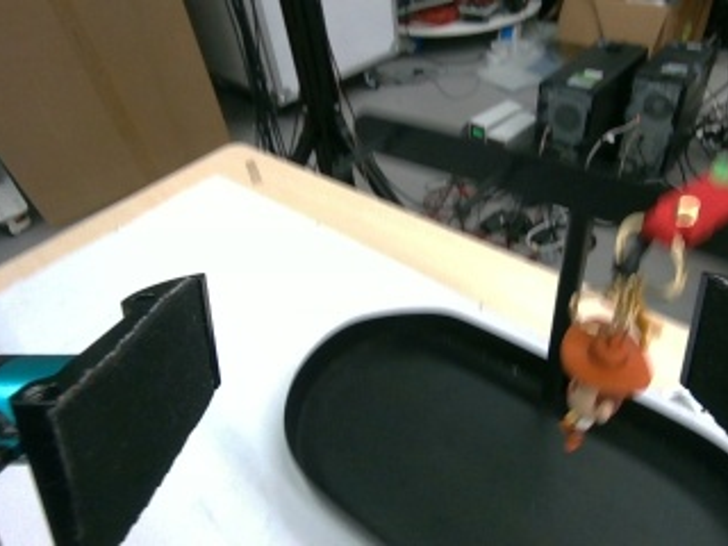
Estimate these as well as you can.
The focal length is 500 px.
Of the spot at pixel column 476, row 383 and the spot at pixel column 485, row 39, the one sitting further away is the spot at pixel column 485, row 39.
The vector from the spot at pixel column 476, row 383 to the spot at pixel column 610, row 358 has a length of 15.7cm.
Going straight from the spot at pixel column 485, row 39 to the spot at pixel column 444, row 37 covers 22.9cm.
The distance between the lens and the spot at pixel column 610, row 358 is 19.7cm.
From the lens, the spot at pixel column 185, row 69 is about 183.6cm away.
